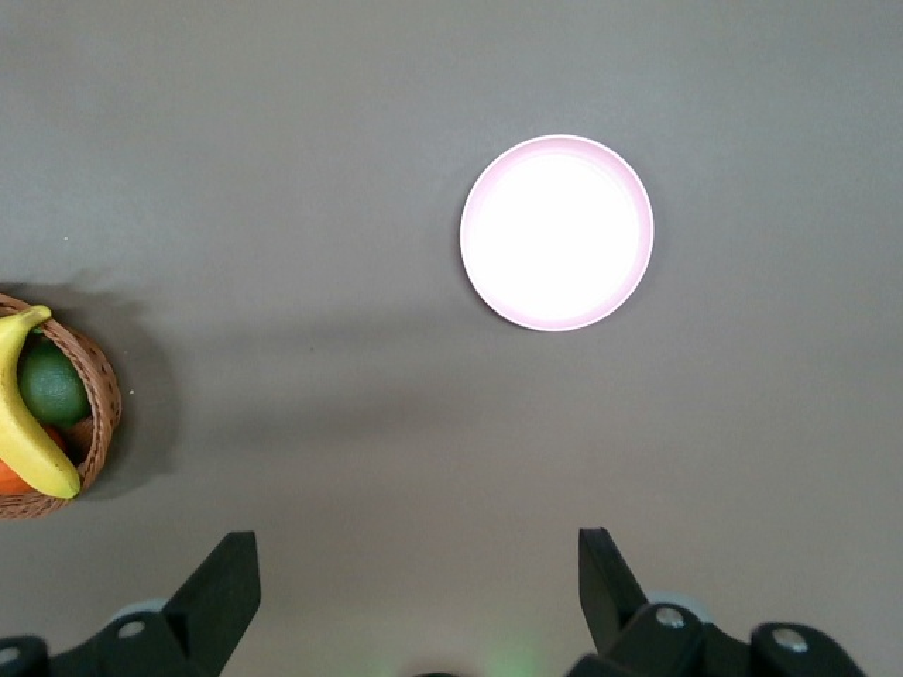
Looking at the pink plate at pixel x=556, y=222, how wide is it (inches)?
It measures about 7.7in.
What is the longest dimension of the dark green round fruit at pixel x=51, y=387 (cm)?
Looks like 8.3cm.
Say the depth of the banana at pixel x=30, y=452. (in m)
About 0.524m from the camera.
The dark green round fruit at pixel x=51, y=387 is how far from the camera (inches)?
21.2in from the camera.
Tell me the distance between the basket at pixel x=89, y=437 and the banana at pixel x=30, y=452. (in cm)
~7.2cm
